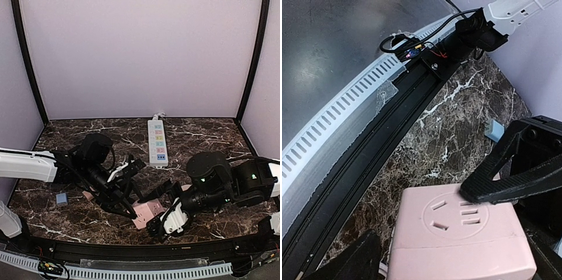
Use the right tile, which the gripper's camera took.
Tell me the sideways distance I'd have to cover to line up with the pink socket cube at (460, 236). (in m) Count left as positive. Answer: -0.005
